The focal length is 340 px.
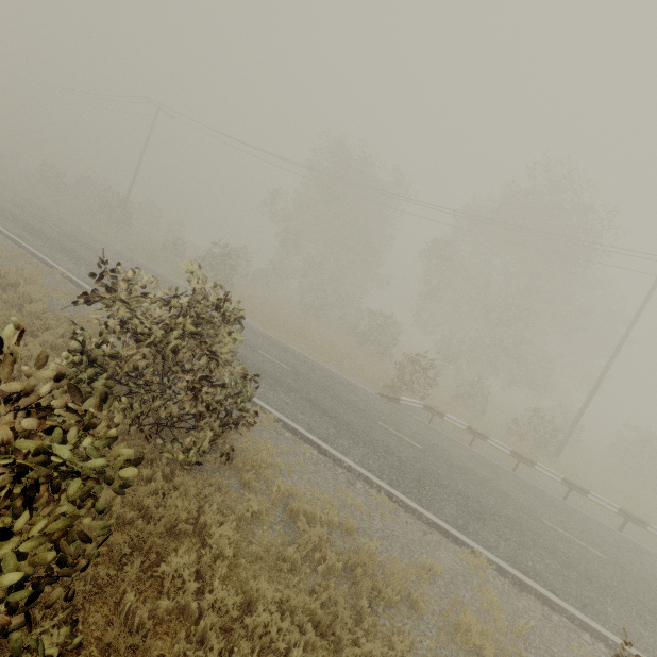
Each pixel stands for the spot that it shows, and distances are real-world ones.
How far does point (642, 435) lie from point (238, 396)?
3147cm

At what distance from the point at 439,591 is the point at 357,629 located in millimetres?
2318

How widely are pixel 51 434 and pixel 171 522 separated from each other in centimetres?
366

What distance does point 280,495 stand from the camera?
6909mm

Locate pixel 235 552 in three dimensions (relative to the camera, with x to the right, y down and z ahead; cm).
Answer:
(-153, 369, 555)

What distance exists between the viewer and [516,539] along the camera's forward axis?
8889mm

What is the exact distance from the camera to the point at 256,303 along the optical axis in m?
26.6

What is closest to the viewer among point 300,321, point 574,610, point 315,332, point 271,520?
point 271,520

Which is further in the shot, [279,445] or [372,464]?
[372,464]

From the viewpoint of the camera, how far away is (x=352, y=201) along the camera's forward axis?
3042 centimetres

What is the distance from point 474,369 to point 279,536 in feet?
69.3

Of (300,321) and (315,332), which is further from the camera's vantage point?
(300,321)

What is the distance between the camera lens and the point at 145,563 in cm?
439

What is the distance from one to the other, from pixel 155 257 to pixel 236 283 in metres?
6.88

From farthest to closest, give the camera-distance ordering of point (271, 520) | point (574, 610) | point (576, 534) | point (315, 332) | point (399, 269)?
point (399, 269) > point (315, 332) > point (576, 534) > point (574, 610) > point (271, 520)

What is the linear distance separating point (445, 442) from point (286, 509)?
29.7 feet

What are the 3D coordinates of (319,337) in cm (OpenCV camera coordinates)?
(-63, 64, 2371)

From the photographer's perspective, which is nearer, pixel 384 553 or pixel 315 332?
pixel 384 553

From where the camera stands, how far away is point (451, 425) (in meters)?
16.9

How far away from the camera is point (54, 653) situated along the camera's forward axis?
3.13m

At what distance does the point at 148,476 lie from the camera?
20.0 ft

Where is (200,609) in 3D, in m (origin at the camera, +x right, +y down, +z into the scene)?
(-1.68, 3.69, 4.40)

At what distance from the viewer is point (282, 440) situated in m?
9.11
